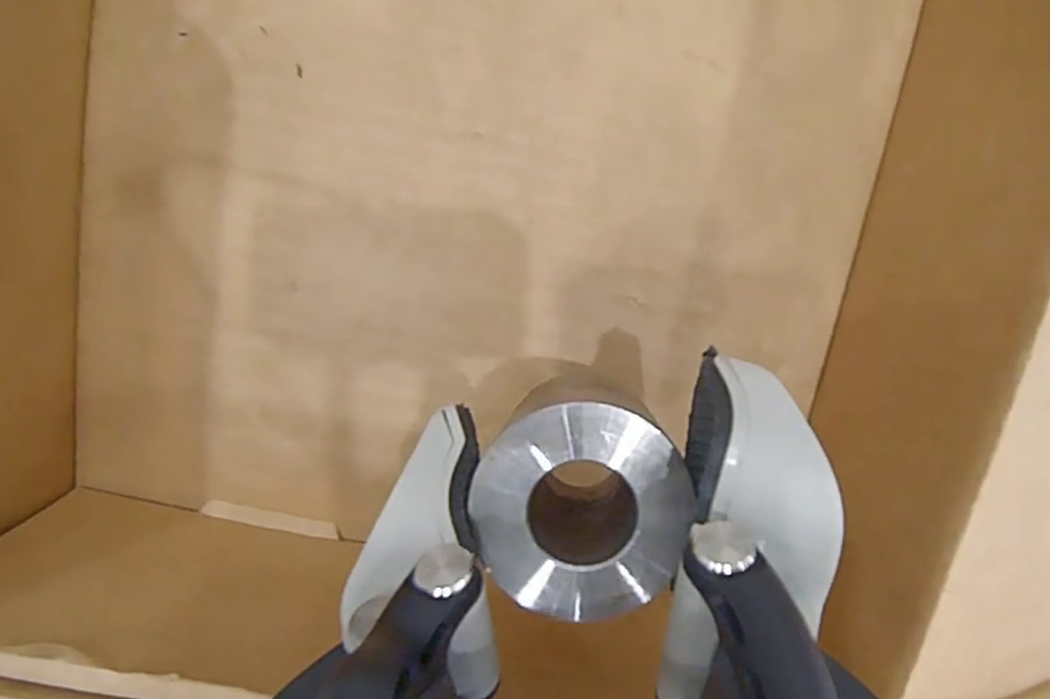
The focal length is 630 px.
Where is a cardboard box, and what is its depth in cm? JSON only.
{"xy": [442, 72], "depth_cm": 15.3}
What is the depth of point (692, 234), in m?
0.17
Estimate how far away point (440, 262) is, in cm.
16.4
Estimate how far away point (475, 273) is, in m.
0.17
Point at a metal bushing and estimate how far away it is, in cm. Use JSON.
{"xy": [572, 441], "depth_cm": 10.6}
